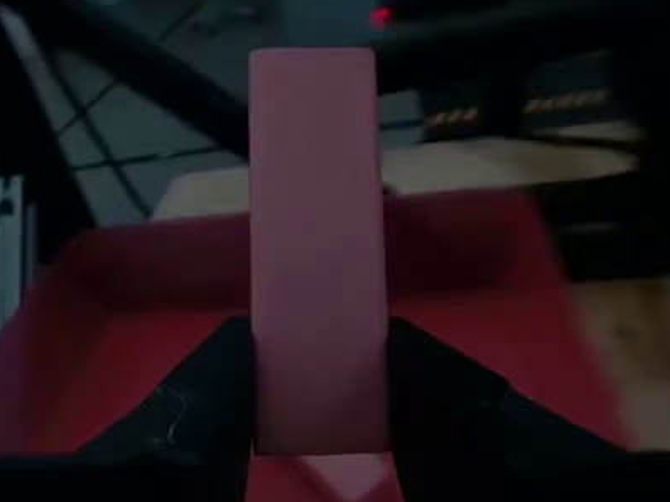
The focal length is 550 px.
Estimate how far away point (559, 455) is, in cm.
5.7
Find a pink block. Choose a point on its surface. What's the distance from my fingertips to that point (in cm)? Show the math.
Where the fingertips would meet: at (319, 336), depth ≈ 10.9 cm
Pink block: at (319, 316), depth ≈ 9.9 cm
Ahead = object depth − fingertip depth = 9.9 − 10.9 = -1.0 cm
Right of the fingertips ≈ -0.1 cm
Down from the fingertips ≈ -0.5 cm
Distance = √(ahead² + right² + down²) = √((-1.0)² + (-0.1)² + (-0.5)²) = 1.1 cm
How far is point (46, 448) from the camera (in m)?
0.265
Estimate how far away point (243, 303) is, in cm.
32.9
